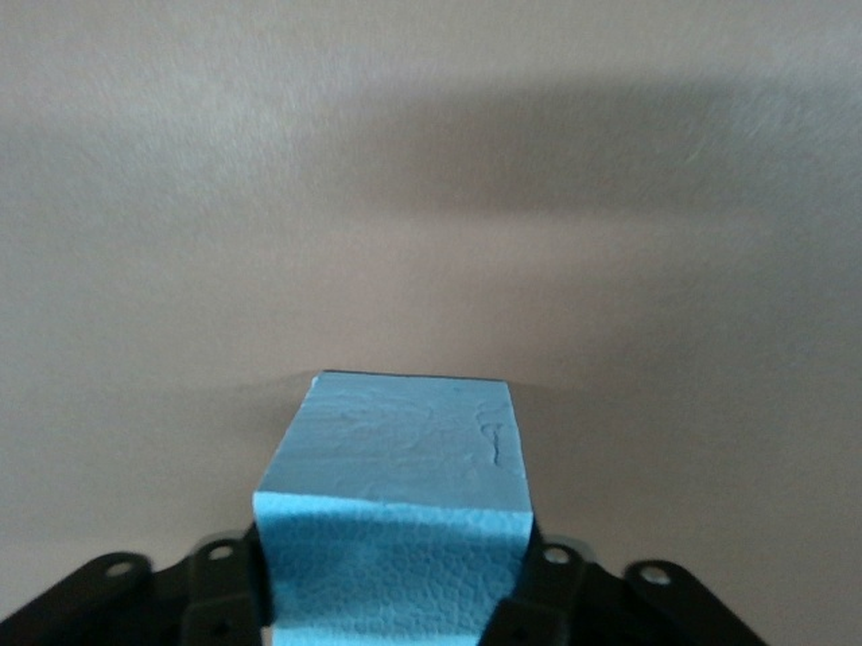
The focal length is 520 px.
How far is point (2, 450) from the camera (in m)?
0.177
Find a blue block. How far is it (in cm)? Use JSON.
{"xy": [393, 512], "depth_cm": 11.3}
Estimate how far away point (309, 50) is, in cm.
13.2
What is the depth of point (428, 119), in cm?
13.7
